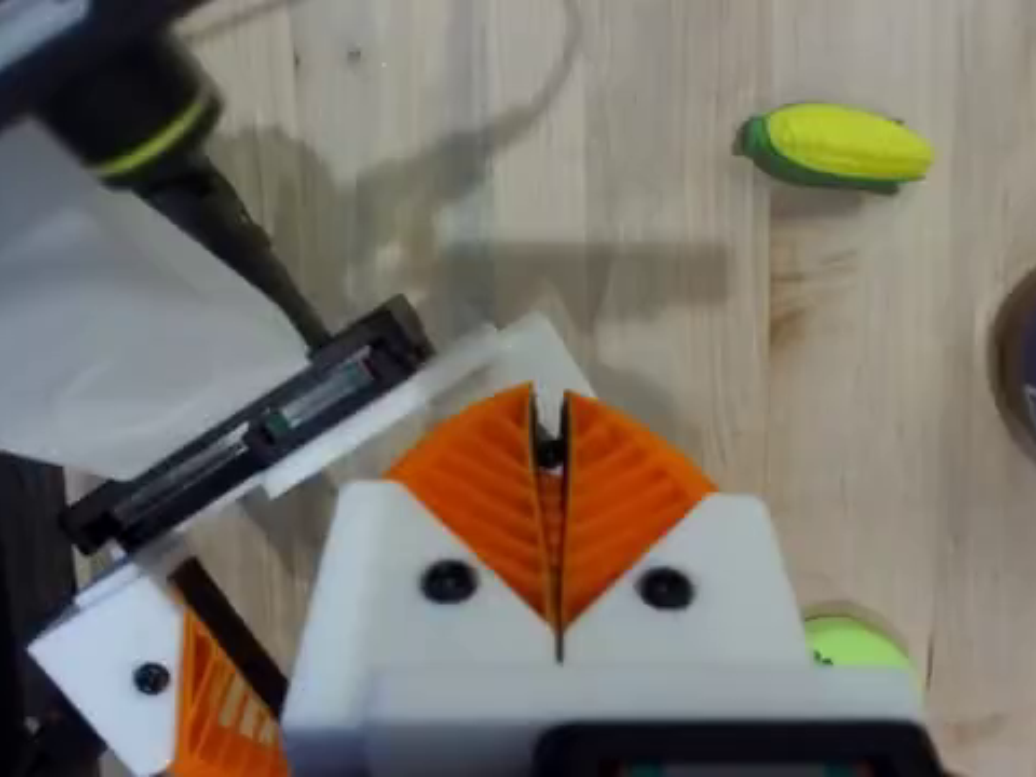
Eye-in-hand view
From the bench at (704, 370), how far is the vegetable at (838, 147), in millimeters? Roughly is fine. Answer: around 122 millimeters
